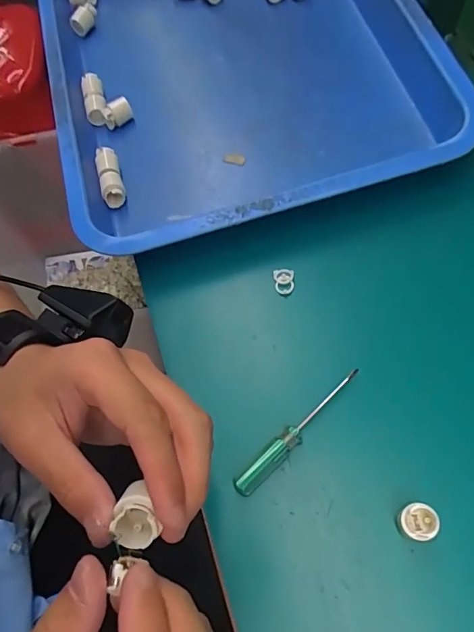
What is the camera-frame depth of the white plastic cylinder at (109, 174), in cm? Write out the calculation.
Edge pixels: (102, 147), (117, 209)
Actual span across the view ~ 5.8 cm
Span in the image = sqrt((117 - 102)**2 + (209 - 147)**2) = 64 px
Focal length ~ 470 px
Distance from the camera = focal length * actual span / span in the image = 470 * 5.8 / 64 = 42.6 cm
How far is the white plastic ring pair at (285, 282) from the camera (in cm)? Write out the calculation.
Edge pixels: (283, 268), (283, 296)
Actual span across the view ~ 2.3 cm
Span in the image = 296 - 268 = 28 px
Distance from the camera = focal length * actual span / span in the image = 470 * 2.3 / 28 = 38.6 cm
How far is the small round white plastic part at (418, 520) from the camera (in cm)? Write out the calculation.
Edge pixels: (397, 521), (440, 521)
Actual span across the view ~ 2.6 cm
Span in the image = 440 - 397 = 43 px
Distance from the camera = focal length * actual span / span in the image = 470 * 2.6 / 43 = 28.4 cm
